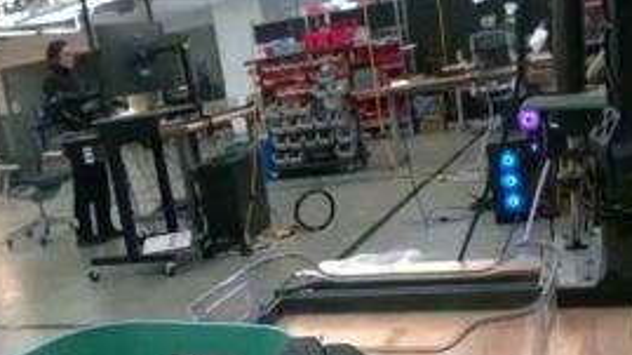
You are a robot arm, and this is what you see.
> Where along the depth axis is the point at (287,106), counting from the camera?
4.89 m
> Less than 9 m between the lens and the point at (292,158)?
Yes
> How much distance separates the camera from the point at (222,45)?
5.28 m
> Give me the range from the camera to the point at (407,264).
0.72 m
> Compute the depth of the point at (412,118) in camera coordinates.
5.04 m
> How far is the point at (456,1) from where the picture was taken?
4.99 m
> How far into the scene is the point at (57,22), counting from the camera?
5.20 m
> how far is the point at (456,1) from the point at (287,106) in real life
1.26 m
